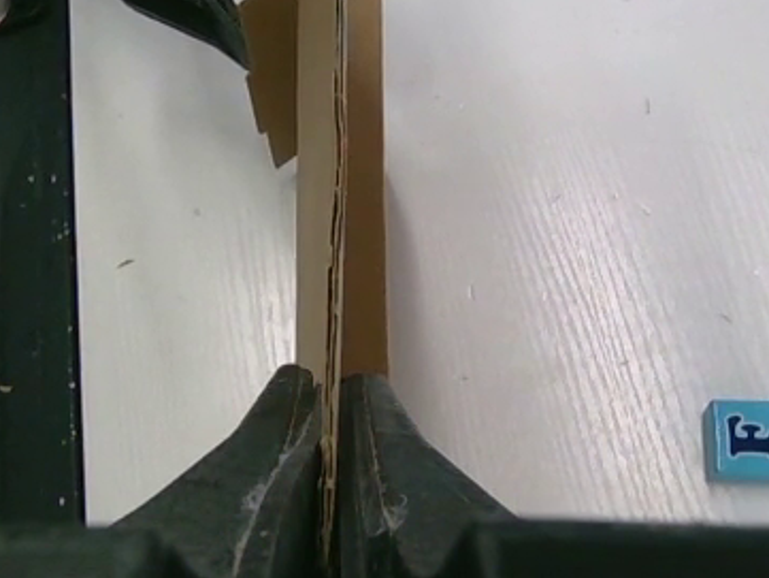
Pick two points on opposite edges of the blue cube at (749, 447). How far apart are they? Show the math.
True span ≈ 3.1 cm
Opposite edges: (749, 399), (749, 483)
Apparent span = 483 − 399 = 84 px
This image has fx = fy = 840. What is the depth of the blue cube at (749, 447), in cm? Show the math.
Depth = focal length × true span / apparent span = 840 × 3.1 / 84 = 31.0 cm
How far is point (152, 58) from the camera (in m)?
0.482
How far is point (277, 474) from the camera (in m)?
0.093
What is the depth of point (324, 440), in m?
0.110
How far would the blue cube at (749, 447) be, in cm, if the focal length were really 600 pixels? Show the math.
Depth = focal length × true span / apparent span = 600 × 3.1 / 84 = 22.1 cm
